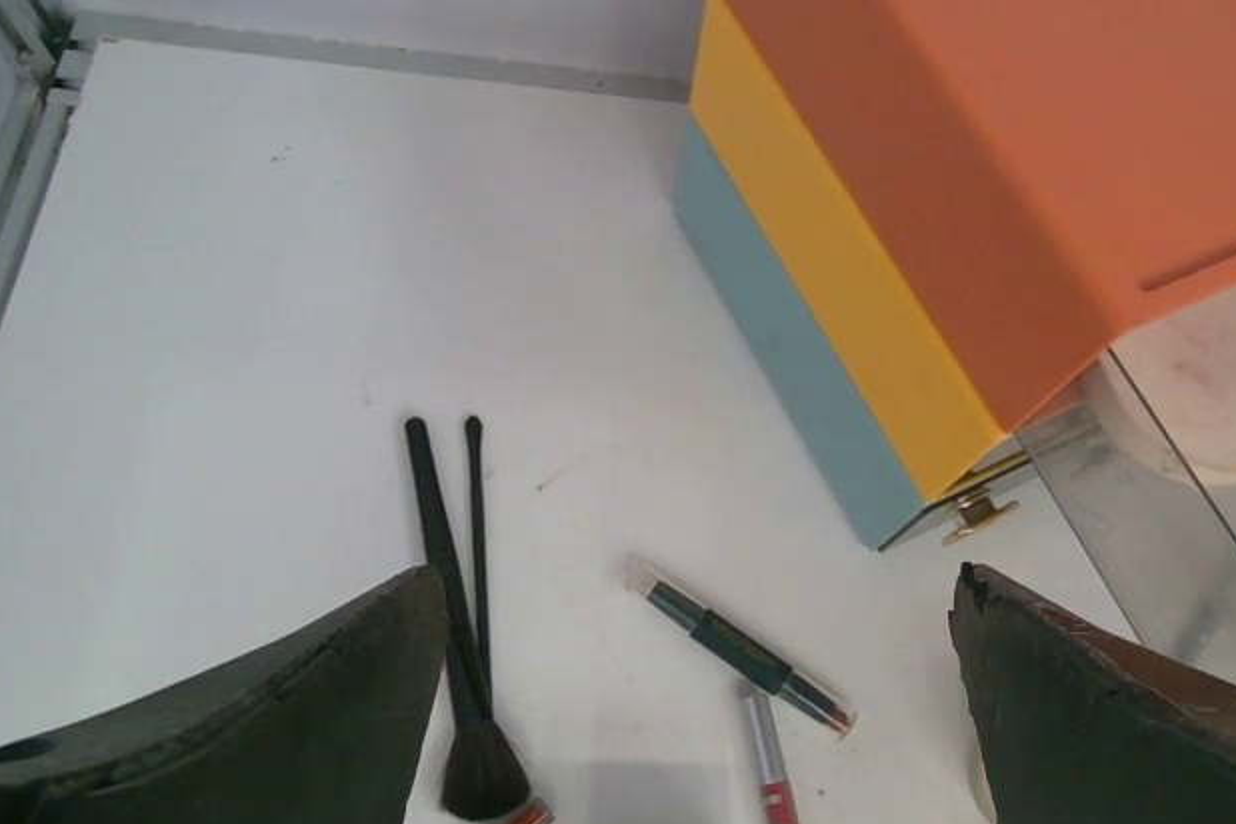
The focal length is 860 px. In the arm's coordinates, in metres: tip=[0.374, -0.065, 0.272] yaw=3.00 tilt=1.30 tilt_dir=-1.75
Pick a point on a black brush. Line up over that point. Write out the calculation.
Black brush: at (487, 789)
Going straight down, the gripper lands at: (616, 754)
Error right in the picture ≈ -0.054 m
Error up in the picture ≈ -0.017 m
Picture right, in the arm's axes = (cos(yaw), sin(yaw)) = (cos(3.00), sin(3.00)) = (-0.990, 0.141)
Picture up, in the arm's axes = (-sin(yaw), cos(yaw)) = (-0.141, -0.990)
Move = error right × picture right + error up × picture up = -0.054 × (-0.990, 0.141) + (-0.017) × (-0.141, -0.990) = (0.056, 0.009) m
New position = tip + move = (0.374, -0.065) + (0.056, 0.009) = (0.430, -0.056) m
Length of the move = √(0.056² + 0.009²) = 0.057 m
Lined up before the move (within 0.02 m)? 0.057 ≥ 0.02, so no
